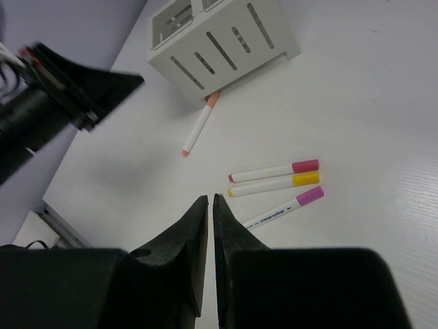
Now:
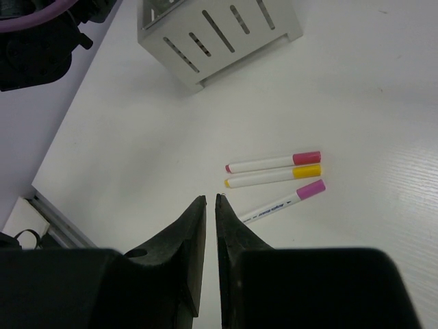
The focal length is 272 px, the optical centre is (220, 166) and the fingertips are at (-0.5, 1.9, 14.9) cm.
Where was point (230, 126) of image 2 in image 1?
[233, 138]
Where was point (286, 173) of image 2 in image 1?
[286, 180]
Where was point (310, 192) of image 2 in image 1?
[309, 198]
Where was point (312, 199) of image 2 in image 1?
[311, 205]
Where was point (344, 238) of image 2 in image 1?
[342, 241]
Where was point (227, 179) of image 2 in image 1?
[230, 188]
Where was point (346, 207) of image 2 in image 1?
[344, 212]
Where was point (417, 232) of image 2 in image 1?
[412, 234]
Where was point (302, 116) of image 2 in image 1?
[300, 127]
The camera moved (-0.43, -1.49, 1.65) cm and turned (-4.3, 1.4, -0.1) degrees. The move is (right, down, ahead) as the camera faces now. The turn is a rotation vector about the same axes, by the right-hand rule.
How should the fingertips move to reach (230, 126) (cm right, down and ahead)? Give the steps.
Same point in image 1: (233, 138)
Lens distortion: small
Without the rotation = (233, 138) rotated by (4.3, -1.4, 0.1) degrees = (227, 117)
Disparity in y = 117 - 126 = -9 px, too small to triangulate
Depth: about 39.1 cm
Right of the camera = (x - centre x) * depth / focal length = (230 - 220) * 39.1 / 272 = 1.4 cm
Down from the camera = (y - centre y) * depth / focal length = (126 - 166) * 39.1 / 272 = -5.8 cm
From the fingertips = (right, down, depth) - fingertips = (1.4, -5.8, 39.1) - (-0.5, 1.9, 14.9) = (1.9, -7.7, 24.2) cm
Between the fingers? no
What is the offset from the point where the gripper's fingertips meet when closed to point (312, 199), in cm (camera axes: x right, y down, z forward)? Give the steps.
Same point in image 1: (311, 205)
Lens distortion: small
Without the rotation = (311, 205) rotated by (4.3, -1.4, 0.1) degrees = (303, 184)
Disparity in y = 184 - 199 = -15 px
Pixels from centre = 184 - 166 = 18 px
Depth = (focal length * move down - pixels from centre * move ahead) / disparity = (272 * (-1.49) - 18 * 1.65) / (-15) = (-405.28 - 29.7) / (-15) = -434.98 / (-15) = 29.0 cm
Right of the camera = (x - centre x) * depth / focal length = (312 - 220) * 29.0 / 272 = 9.8 cm
Down from the camera = (y - centre y) * depth / focal length = (199 - 166) * 29.0 / 272 = 3.5 cm
From the fingertips = (right, down, depth) - fingertips = (9.8, 3.5, 29.0) - (-0.5, 1.9, 14.9) = (10.3, 1.6, 14.1) cm
Between the fingers? no
